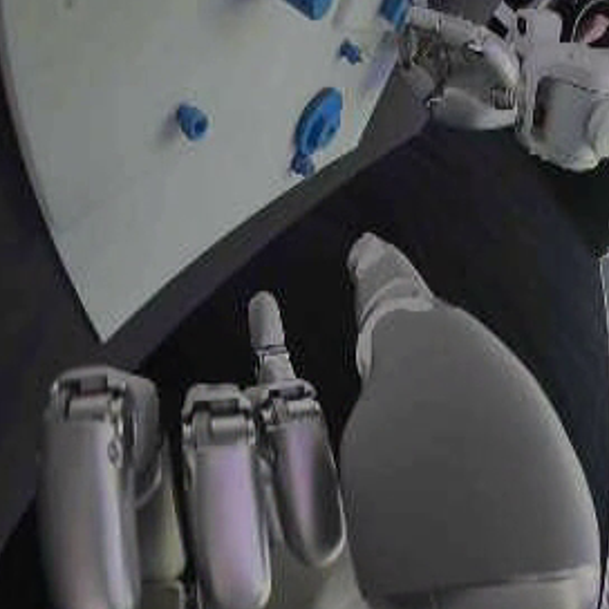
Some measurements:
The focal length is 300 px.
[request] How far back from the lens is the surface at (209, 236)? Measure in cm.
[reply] Roughly 27.4 cm
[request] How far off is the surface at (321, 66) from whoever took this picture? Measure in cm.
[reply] Roughly 23.3 cm
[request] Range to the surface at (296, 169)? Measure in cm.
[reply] Roughly 31.4 cm
